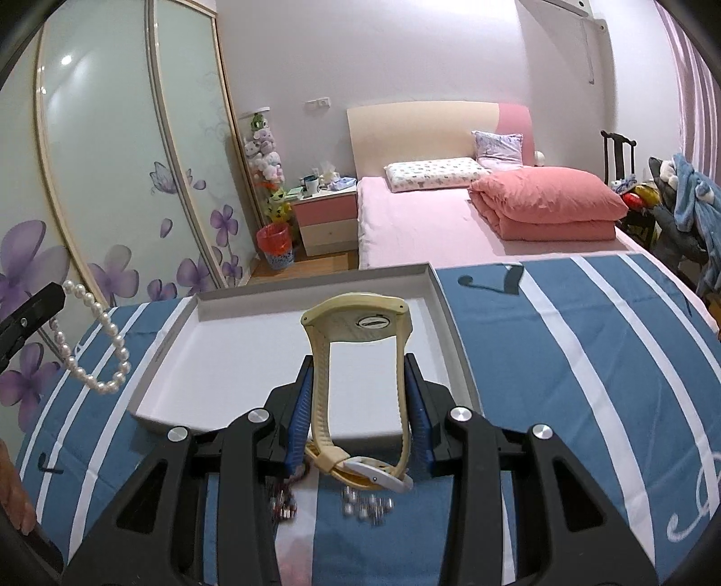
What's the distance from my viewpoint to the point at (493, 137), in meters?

1.669 m.

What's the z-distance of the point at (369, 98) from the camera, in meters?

1.701 m.

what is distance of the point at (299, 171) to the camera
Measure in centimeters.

203.0 cm.

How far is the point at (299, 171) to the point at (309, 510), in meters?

2.233 m.

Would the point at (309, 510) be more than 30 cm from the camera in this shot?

No.

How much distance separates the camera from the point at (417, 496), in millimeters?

151 mm.

